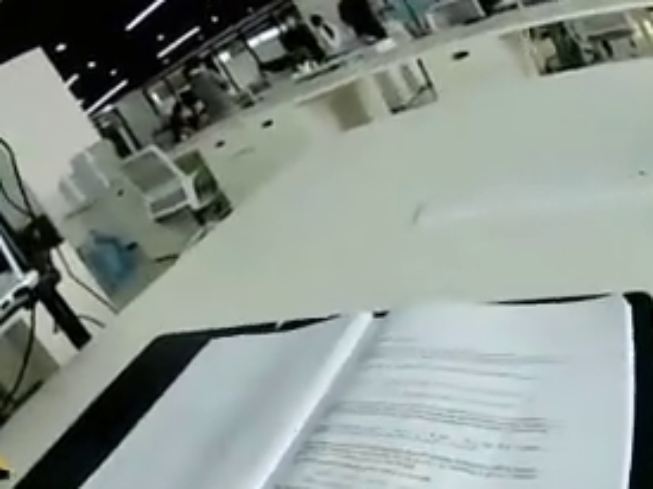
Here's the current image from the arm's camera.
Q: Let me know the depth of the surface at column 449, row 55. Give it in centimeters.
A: Close to 220.3 cm.
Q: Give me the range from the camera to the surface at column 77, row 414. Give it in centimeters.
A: Its depth is about 44.7 cm.
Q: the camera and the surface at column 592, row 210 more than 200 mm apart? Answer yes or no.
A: yes
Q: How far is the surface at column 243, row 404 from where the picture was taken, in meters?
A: Maybe 0.337 m.
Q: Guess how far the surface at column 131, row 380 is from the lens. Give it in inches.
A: Its depth is about 18.2 in.
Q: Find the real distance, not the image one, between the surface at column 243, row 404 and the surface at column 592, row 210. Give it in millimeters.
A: 332 mm
